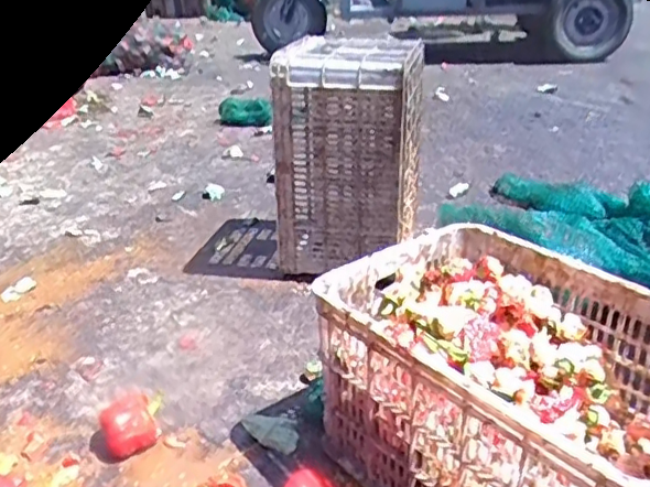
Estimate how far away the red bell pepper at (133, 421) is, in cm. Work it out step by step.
Opposite edges: (129, 391), (129, 457)
Physical size ≈ 10.6 cm
Size in pixels = 457 - 391 = 66 px
Focal length ≈ 650 px
Depth = focal length × physical size / size in pixels = 650 × 10.6 / 66 = 104.4 cm
